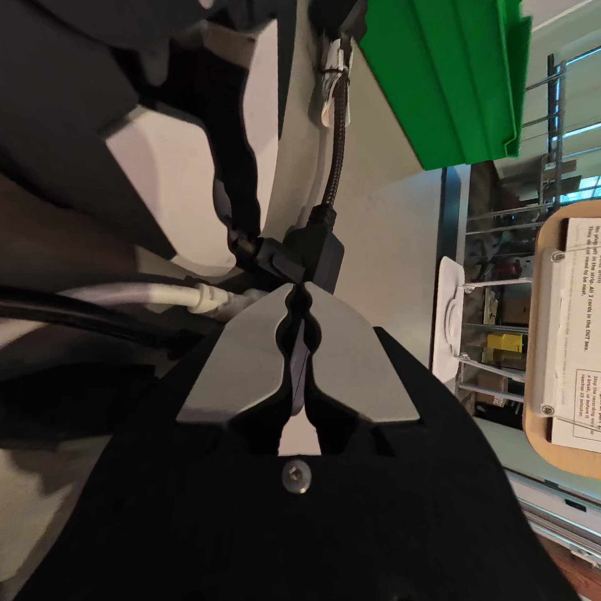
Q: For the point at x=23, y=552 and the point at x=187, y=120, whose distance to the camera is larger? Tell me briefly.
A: Farther: the point at x=23, y=552
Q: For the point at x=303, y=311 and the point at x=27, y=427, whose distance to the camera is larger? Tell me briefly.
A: Farther: the point at x=303, y=311
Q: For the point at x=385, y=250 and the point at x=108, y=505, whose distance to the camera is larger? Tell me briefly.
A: Farther: the point at x=385, y=250
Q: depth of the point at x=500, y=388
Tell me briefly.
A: About 4.072 m.
